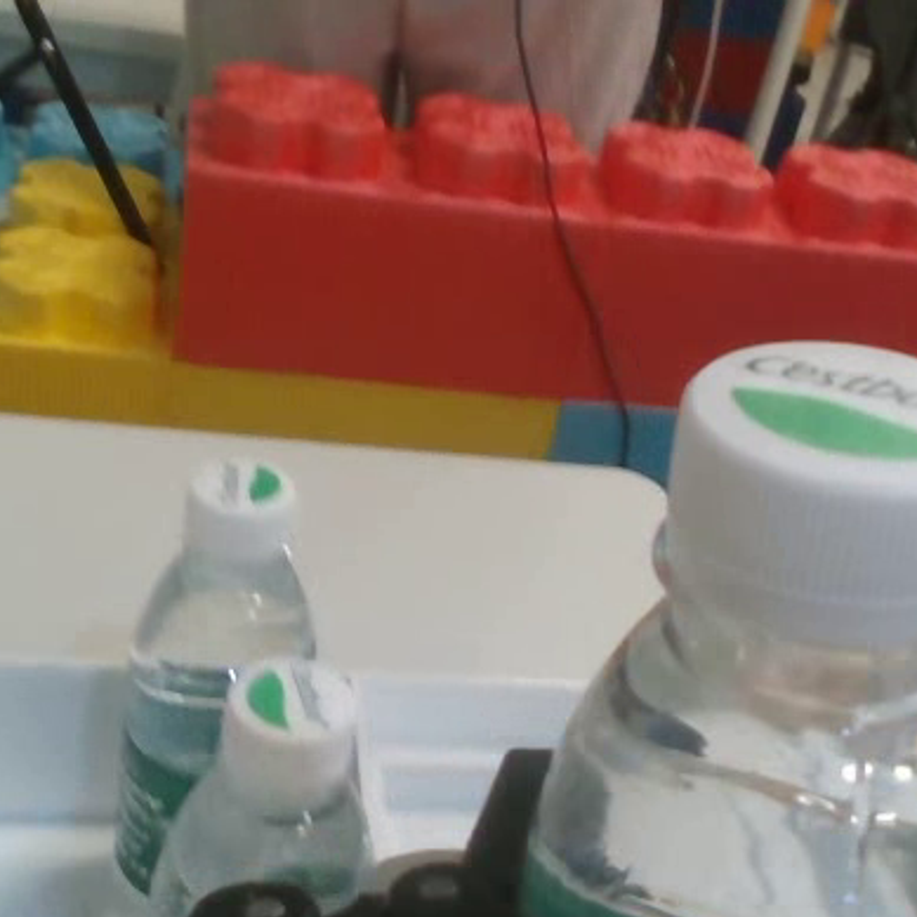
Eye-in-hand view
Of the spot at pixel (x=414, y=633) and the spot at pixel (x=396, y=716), the spot at pixel (x=414, y=633) is lower.
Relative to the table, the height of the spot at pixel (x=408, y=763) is 7 centimeters.
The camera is 39 centimeters above the table.
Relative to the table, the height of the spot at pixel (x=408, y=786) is 6 centimeters.
